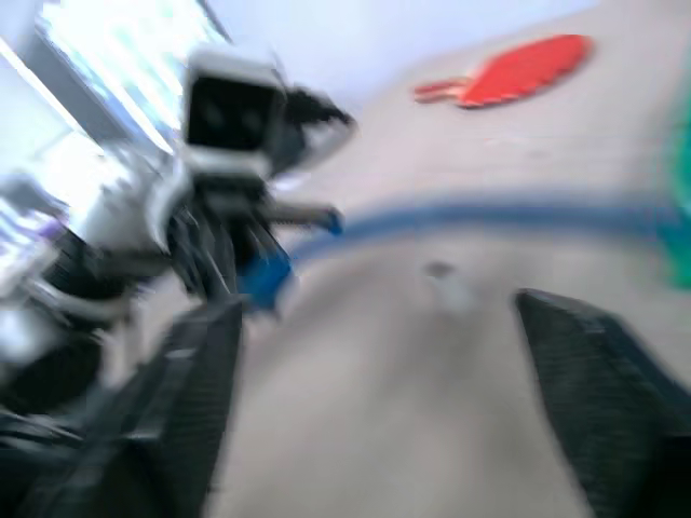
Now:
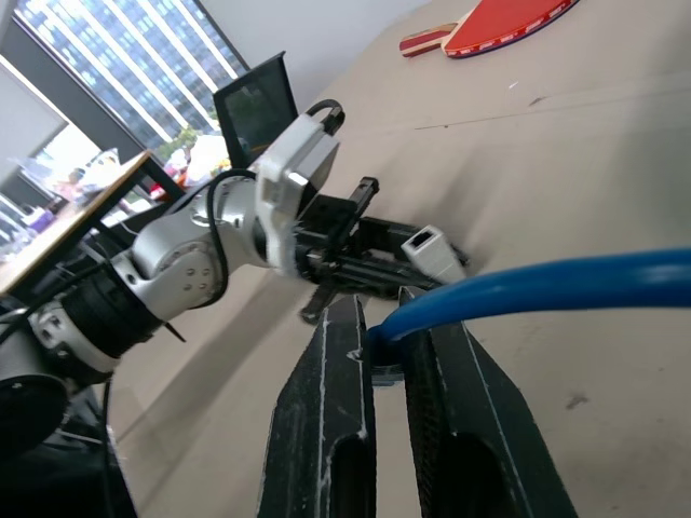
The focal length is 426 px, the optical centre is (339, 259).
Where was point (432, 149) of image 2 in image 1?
[445, 191]
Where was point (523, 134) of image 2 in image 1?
[529, 185]
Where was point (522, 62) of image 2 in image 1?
[528, 120]
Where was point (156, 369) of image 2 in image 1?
hidden
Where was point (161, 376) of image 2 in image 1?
hidden
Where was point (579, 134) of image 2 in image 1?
[579, 191]
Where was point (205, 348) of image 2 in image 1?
hidden
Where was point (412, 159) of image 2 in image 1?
[426, 198]
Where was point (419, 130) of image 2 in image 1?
[432, 172]
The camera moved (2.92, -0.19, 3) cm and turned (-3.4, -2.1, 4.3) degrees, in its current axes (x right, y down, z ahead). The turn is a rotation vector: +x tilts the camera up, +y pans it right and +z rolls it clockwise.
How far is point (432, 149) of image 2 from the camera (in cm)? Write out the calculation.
In image 1: (445, 191)
Lens distortion: small
With the camera's turn undone = (445, 191) rotated by (3.4, 2.1, -4.3) degrees = (457, 155)
Shift in x = 457 − 432 = 25 px
Pixels from centre = 457 − 339 = 118 px
Depth = (focal length × move right − pixels from centre × move ahead) ÷ shift = (426 × 2.92 − 118 × 3) ÷ 25 = (1243.92 − 354) ÷ 25 = 889.92 ÷ 25 = 35.6 cm
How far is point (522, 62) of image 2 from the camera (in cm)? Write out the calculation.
In image 1: (528, 120)
Lens distortion: small
With the camera's turn undone = (528, 120) rotated by (3.4, 2.1, -4.3) degrees = (539, 74)
Shift in x = 539 − 522 = 17 px
Pixels from centre = 539 − 339 = 200 px
Depth = (focal length × move right − pixels from centre × move ahead) ÷ shift = (426 × 2.92 − 200 × 3) ÷ 17 = (1243.92 − 600) ÷ 17 = 643.92 ÷ 17 = 37.9 cm
